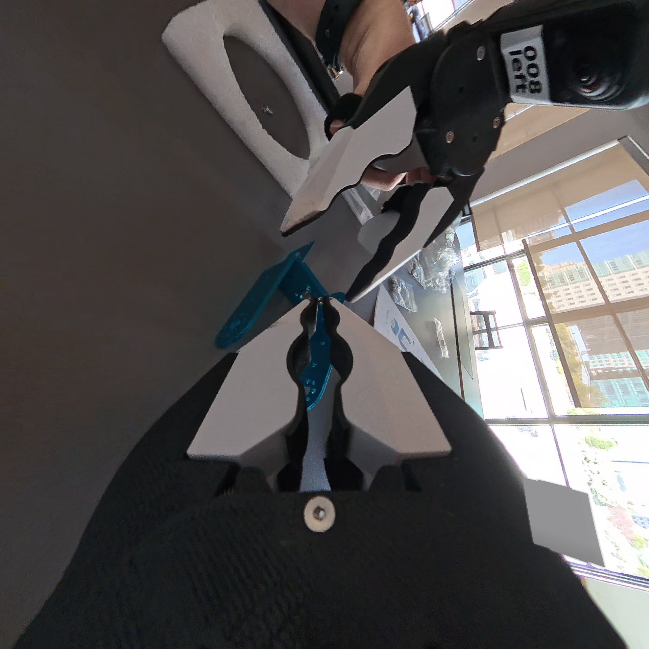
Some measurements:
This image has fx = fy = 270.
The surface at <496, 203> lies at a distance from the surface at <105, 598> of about 5.8 m.
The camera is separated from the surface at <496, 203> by 4.6 m.
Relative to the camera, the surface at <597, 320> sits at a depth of 3.0 m.
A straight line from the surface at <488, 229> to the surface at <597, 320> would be 2.1 m long.
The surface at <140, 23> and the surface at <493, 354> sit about 4.2 m from each other.
